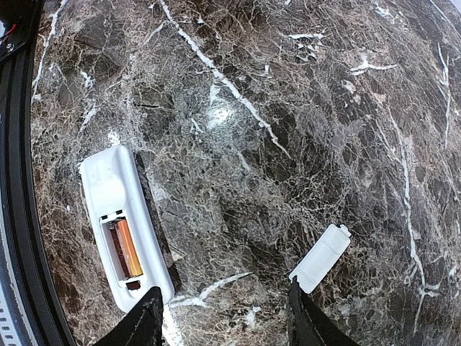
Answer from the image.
| the orange battery at (133, 261) lateral side | left |
| the orange battery at (133, 261) depth from viewpoint (cm) | 16.6 |
